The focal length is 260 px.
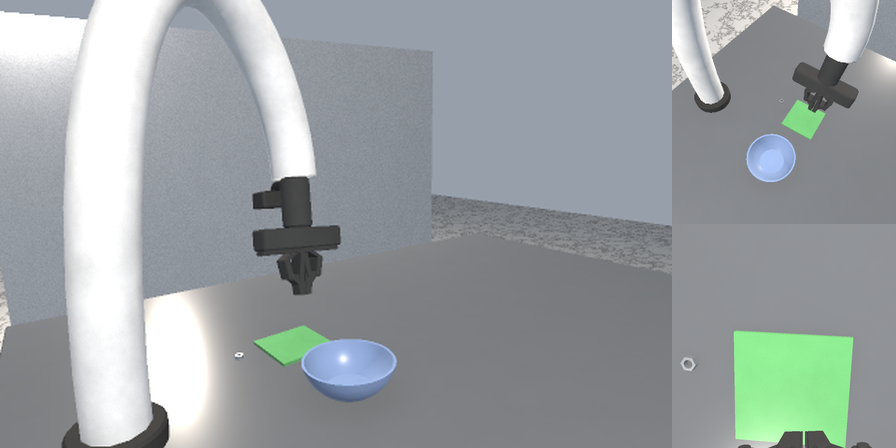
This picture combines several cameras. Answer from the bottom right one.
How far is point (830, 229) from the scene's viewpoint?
0.163 metres

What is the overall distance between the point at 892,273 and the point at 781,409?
0.121 m

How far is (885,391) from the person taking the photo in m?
0.176

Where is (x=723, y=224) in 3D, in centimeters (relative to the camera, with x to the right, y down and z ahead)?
(-4.0, -7.3, 17.5)

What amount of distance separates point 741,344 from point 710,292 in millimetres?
42

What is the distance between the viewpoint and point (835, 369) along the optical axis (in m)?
0.175

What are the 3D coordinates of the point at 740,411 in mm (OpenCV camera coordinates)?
(-32, 55, 194)

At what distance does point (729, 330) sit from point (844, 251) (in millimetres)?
96

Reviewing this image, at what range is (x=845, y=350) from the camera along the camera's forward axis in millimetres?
172

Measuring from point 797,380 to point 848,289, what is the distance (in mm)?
72

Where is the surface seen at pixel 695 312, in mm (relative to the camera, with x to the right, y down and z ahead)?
(-62, -17, 190)

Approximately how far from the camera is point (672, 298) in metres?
0.191

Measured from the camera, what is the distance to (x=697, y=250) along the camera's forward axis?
0.181 metres

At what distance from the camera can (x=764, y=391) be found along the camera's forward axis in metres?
0.188

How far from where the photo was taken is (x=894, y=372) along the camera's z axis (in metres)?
0.173

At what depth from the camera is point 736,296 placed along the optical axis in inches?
7.19
